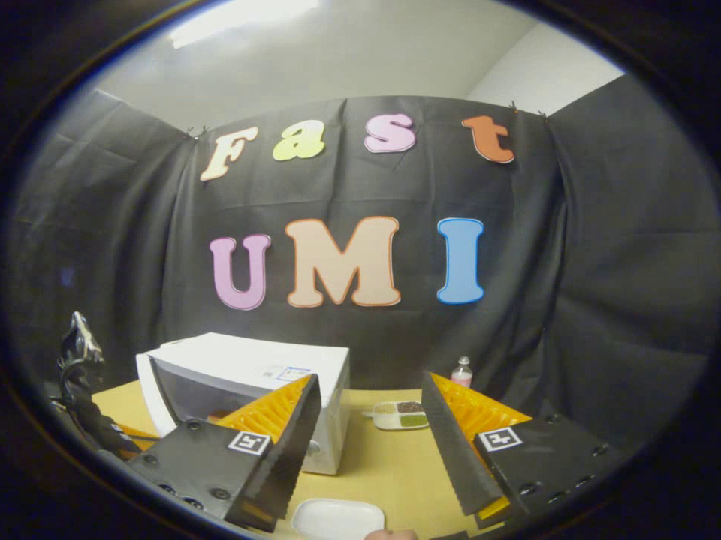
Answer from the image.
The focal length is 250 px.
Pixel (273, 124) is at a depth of 85.6 centimetres.
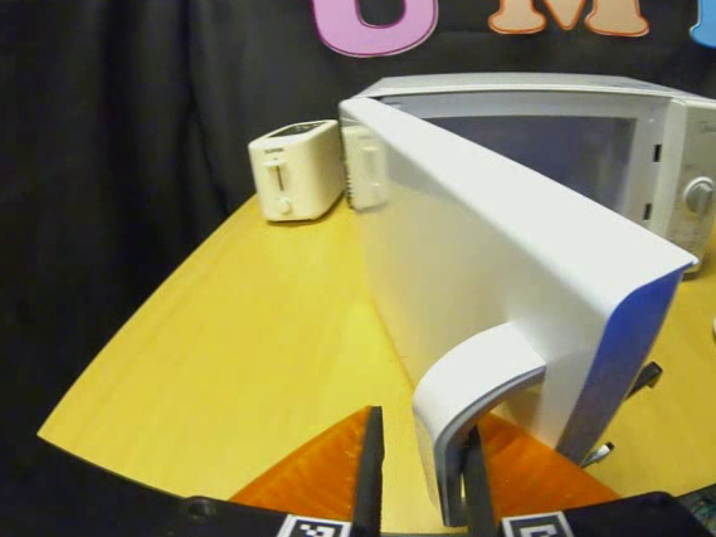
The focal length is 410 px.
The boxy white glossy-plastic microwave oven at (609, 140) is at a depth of 36.7 centimetres.
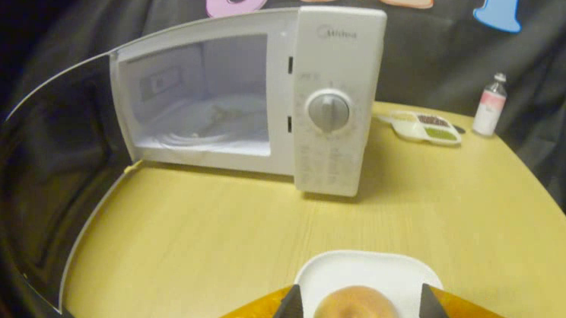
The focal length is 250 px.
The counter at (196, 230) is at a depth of 29.0 centimetres.
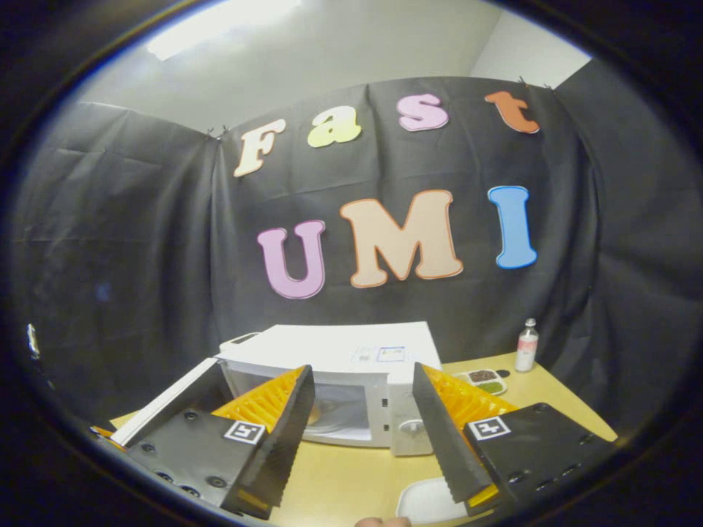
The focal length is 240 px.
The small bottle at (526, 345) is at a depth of 50.5 centimetres.
